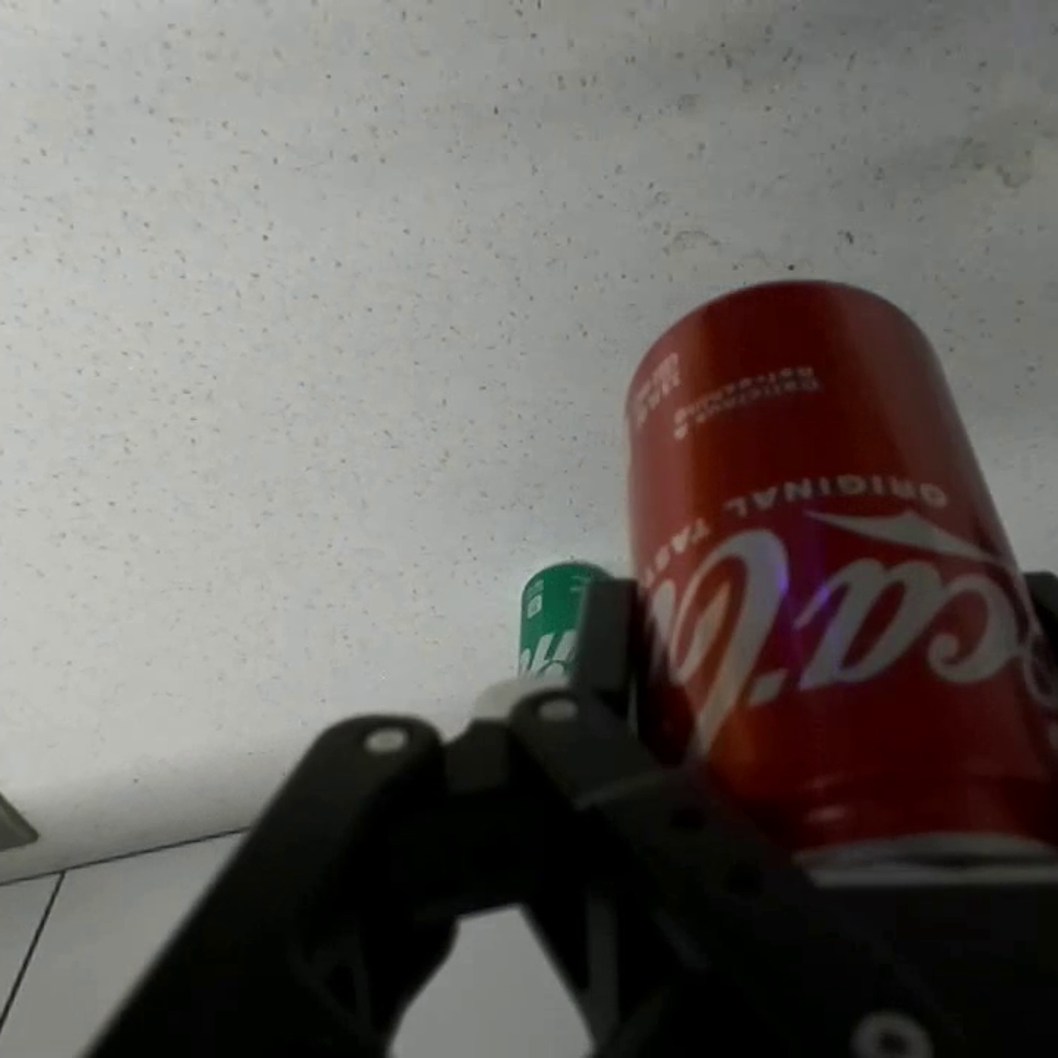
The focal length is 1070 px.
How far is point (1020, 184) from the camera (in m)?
0.49
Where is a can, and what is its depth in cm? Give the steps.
Location: (813, 428)
Endpoints: (657, 669), (1008, 541)
Size in the image = sqrt((1008 - 657)**2 + (669 - 541)**2) = 374 px
Actual size ~ 5.2 cm
Depth = focal length * actual size / size in the image = 1070 * 5.2 / 374 = 14.9 cm
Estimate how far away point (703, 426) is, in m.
0.16
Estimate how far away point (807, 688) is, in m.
0.13
